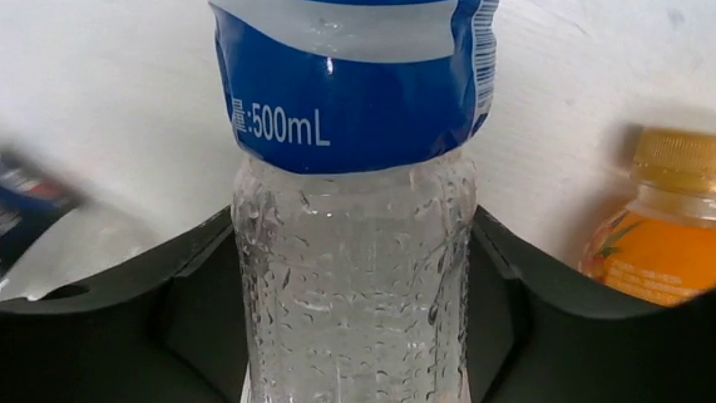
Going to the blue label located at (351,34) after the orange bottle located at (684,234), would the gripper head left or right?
Left.
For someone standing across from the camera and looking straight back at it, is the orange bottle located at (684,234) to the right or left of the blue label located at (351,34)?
Left.
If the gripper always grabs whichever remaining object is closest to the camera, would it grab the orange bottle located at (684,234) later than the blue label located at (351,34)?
Yes.
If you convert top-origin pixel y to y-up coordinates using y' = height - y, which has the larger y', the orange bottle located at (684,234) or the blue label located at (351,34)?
The blue label.
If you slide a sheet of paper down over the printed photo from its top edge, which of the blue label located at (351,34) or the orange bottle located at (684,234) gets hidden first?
The blue label.
